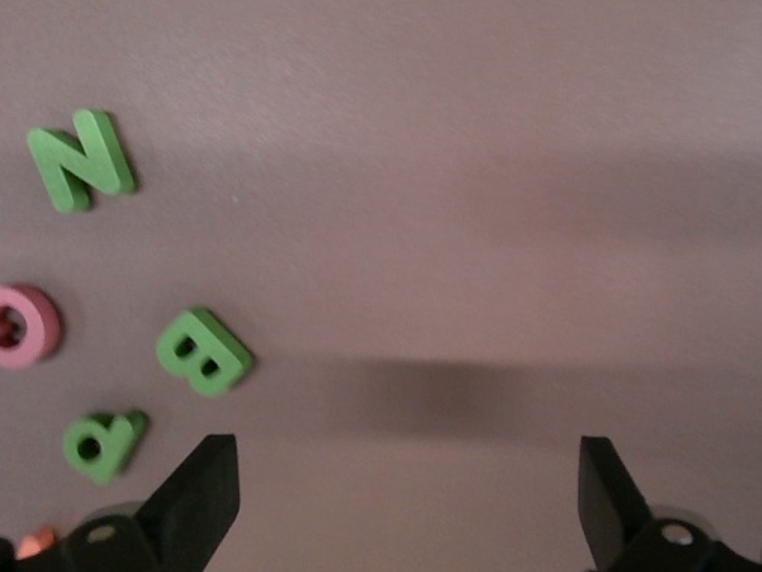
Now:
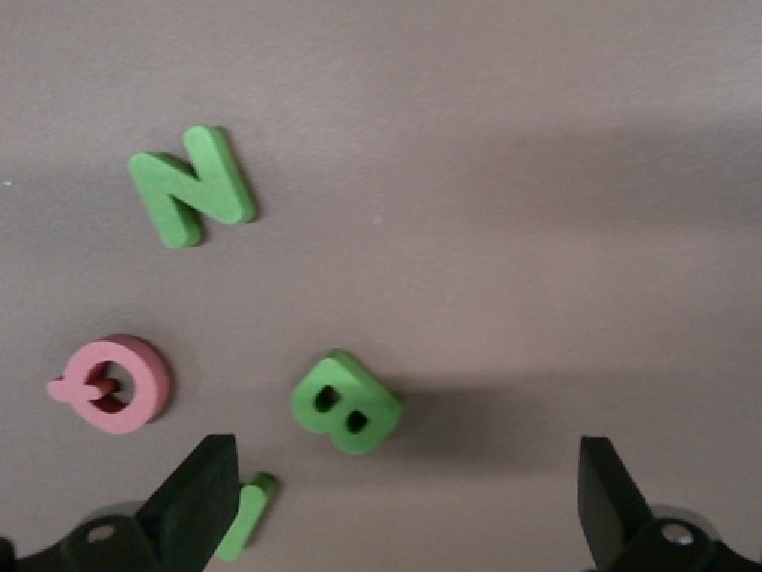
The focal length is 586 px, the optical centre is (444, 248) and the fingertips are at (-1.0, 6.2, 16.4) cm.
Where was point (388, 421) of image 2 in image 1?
[236, 370]
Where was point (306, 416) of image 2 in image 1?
[168, 360]
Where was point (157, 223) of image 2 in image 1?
[49, 189]
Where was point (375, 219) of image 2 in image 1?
[234, 198]
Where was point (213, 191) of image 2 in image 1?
[96, 165]
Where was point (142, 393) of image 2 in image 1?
[33, 334]
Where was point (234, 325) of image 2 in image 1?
[114, 281]
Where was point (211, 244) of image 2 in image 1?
[96, 210]
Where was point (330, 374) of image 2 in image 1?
[190, 326]
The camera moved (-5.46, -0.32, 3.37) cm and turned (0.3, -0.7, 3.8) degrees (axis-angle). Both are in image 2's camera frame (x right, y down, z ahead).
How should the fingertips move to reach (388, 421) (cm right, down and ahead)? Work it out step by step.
Same point in image 1: (236, 370)
Lens distortion: small
With the camera's turn undone = (236, 370) rotated by (-0.3, 0.7, -3.8) degrees = (252, 386)
Parallax in x = 252 - 388 = -136 px
Pixels from centre = 252 - 444 = -192 px
Depth = (focal length * move right - pixels from centre * move ahead) / parallax = (586 * (-5.46) - (-192) * 3.37) / (-136) = (-3199.56 - (-647.04)) / (-136) = -2552.52 / (-136) = 18.8 cm
Right of the camera = (x - centre x) * depth / focal length = (388 - 444) * 18.8 / 586 = -1.8 cm
Down from the camera = (y - centre y) * depth / focal length = (421 - 248) * 18.8 / 586 = 5.6 cm
From the fingertips = (right, down, depth) - fingertips = (-1.8, 5.6, 18.8) - (-1.0, 6.2, 16.4) = (-0.8, -0.6, 2.4) cm
If I closed now, would that point be between the fingertips? no
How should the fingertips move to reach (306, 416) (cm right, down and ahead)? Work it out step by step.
Same point in image 1: (168, 360)
Lens distortion: small
With the camera's turn undone = (168, 360) rotated by (-0.3, 0.7, -3.8) degrees = (184, 380)
Parallax in x = 184 - 306 = -122 px
Pixels from centre = 184 - 444 = -260 px
Depth = (focal length * move right - pixels from centre * move ahead) / parallax = (586 * (-5.46) - (-260) * 3.37) / (-122) = (-3199.56 - (-876.2)) / (-122) = -2323.36 / (-122) = 19.0 cm
Right of the camera = (x - centre x) * depth / focal length = (306 - 444) * 19.0 / 586 = -4.5 cm
Down from the camera = (y - centre y) * depth / focal length = (416 - 248) * 19.0 / 586 = 5.4 cm
From the fingertips = (right, down, depth) - fingertips = (-4.5, 5.4, 19.0) - (-1.0, 6.2, 16.4) = (-3.5, -0.8, 2.6) cm
If I closed now, would that point be between the fingertips? no
